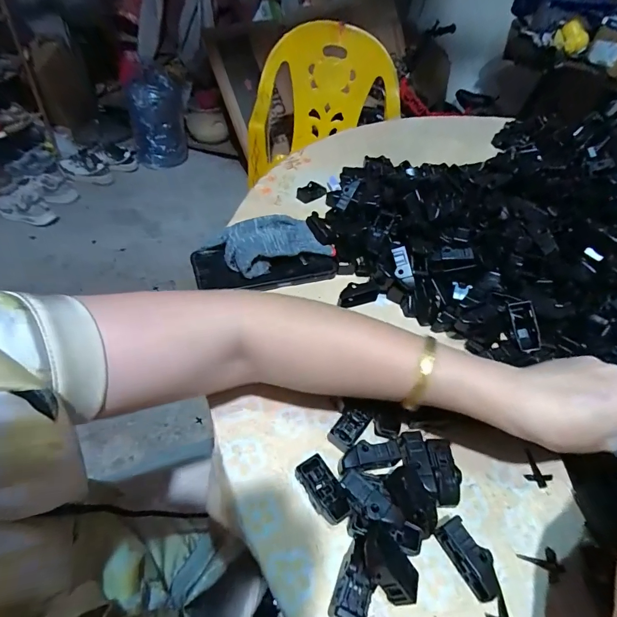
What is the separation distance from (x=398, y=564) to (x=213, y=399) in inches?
7.58

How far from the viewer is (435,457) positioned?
305 mm

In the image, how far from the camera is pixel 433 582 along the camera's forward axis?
0.264m

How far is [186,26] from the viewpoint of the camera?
2.008m

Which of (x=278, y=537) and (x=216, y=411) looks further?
(x=216, y=411)

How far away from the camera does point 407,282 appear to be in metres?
0.416

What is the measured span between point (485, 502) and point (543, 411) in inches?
4.07

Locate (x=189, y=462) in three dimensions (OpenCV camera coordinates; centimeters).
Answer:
(-17.6, 22.8, 55.8)

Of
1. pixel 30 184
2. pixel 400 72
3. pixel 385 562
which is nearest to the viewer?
pixel 385 562

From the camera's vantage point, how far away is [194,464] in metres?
0.556

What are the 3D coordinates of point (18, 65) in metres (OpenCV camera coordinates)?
(-1.406, -1.177, 1.823)

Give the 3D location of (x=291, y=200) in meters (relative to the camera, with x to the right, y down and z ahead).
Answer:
(-0.026, -0.165, 0.578)

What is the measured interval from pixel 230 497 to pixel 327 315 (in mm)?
159

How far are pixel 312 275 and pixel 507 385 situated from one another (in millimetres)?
250

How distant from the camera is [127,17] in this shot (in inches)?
82.51

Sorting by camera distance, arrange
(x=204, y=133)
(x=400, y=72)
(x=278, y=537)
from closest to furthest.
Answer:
(x=278, y=537) < (x=400, y=72) < (x=204, y=133)

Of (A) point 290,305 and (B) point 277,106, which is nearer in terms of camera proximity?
(A) point 290,305

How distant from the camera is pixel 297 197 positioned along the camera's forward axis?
0.577 m

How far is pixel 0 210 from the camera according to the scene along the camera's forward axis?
1.725m

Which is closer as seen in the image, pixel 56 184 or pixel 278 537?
pixel 278 537

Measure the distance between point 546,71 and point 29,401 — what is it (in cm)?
208.6

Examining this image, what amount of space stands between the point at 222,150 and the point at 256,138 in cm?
124.8

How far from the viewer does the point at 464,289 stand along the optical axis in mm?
412
